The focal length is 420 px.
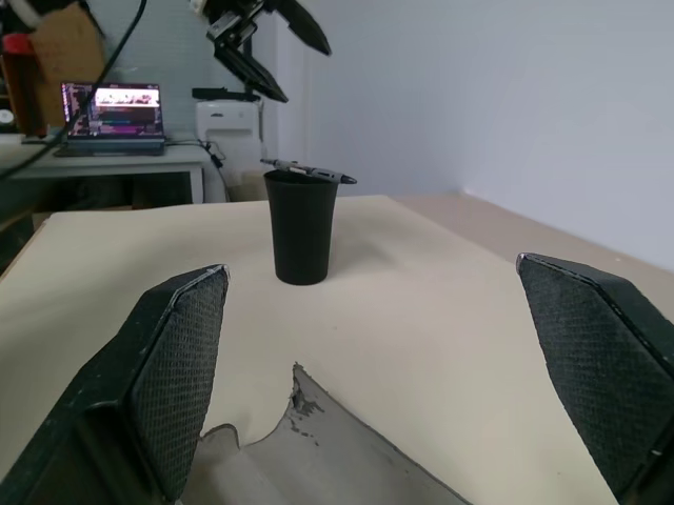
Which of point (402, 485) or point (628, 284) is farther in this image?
point (402, 485)

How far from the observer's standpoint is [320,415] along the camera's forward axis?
26.1cm

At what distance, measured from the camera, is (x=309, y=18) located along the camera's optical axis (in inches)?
15.47

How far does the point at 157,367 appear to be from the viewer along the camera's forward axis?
0.208ft

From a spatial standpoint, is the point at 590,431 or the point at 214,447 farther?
the point at 214,447

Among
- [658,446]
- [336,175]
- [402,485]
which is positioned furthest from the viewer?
[336,175]

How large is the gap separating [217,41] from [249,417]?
12.74 inches

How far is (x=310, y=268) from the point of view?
0.463 meters

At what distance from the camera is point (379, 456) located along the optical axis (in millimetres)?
232

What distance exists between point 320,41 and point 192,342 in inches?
16.03

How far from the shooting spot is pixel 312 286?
0.466 meters

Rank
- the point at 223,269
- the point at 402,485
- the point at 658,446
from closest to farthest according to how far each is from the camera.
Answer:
the point at 658,446
the point at 223,269
the point at 402,485

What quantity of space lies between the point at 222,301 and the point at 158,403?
0.039m

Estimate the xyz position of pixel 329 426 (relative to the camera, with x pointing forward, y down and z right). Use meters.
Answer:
(0.253, 0.108, -0.002)

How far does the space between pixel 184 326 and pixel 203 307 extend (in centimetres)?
1.1

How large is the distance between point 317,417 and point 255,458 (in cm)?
4.4

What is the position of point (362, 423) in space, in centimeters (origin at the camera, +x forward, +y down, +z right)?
(25.3, 10.6, 1.8)

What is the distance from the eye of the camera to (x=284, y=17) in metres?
0.387

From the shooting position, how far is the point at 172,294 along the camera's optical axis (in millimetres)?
75

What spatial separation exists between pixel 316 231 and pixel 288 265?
4.9 centimetres

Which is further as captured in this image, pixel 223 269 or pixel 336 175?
pixel 336 175

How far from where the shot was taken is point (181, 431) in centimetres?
7.1

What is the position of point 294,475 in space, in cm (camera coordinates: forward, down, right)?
(23.2, 12.6, -2.2)
